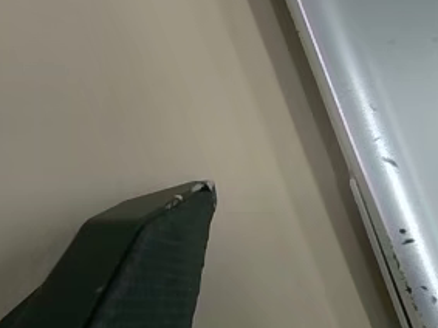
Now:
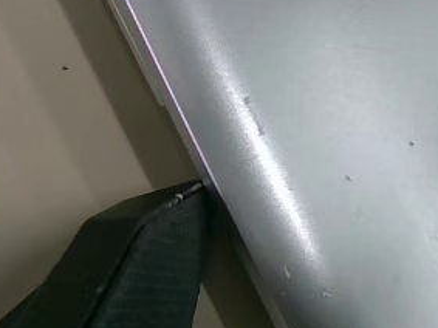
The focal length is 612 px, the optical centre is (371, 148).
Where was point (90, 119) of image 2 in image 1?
out of view
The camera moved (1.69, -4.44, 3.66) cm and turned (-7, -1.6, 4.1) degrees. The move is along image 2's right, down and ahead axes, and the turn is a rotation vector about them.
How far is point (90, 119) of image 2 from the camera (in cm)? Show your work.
Same point in image 1: out of view, so can't triangulate
Estimated depth ≈ 9.1 cm
